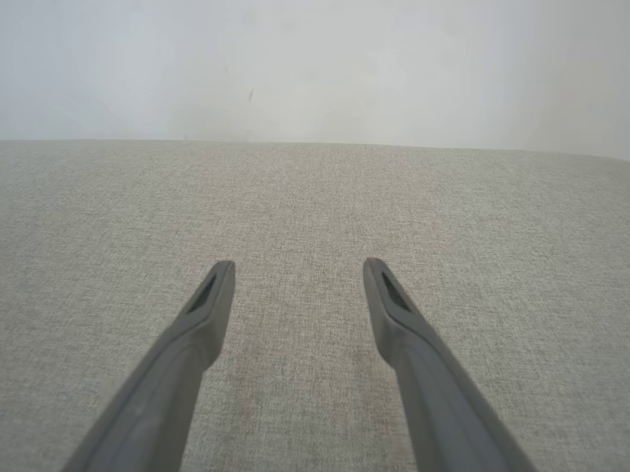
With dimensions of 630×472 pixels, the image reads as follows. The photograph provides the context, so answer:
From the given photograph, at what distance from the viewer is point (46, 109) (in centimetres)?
52.5

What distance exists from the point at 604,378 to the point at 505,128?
17.51 inches

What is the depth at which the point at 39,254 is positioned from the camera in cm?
19.0

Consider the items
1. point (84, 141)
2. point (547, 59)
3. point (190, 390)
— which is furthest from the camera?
point (547, 59)

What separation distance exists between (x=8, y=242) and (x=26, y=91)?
47.6 centimetres

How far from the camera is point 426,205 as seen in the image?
0.240 meters

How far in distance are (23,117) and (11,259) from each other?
516mm

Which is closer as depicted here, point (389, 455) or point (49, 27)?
point (389, 455)

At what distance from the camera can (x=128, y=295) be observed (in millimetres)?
167

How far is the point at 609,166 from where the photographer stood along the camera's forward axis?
1.074 ft

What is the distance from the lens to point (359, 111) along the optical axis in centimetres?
49.4

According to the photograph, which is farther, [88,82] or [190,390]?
[88,82]

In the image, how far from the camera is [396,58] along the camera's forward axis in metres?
0.450

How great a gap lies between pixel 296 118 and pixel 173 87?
0.621ft

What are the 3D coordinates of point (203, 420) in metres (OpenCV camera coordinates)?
(-0.045, 0.074, 0.122)

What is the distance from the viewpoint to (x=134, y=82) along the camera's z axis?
0.492 meters

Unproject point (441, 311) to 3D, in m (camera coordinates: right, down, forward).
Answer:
(0.065, 0.039, 0.163)

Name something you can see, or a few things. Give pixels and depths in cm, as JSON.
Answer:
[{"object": "white wall", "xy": [310, 66], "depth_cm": 46.4}]
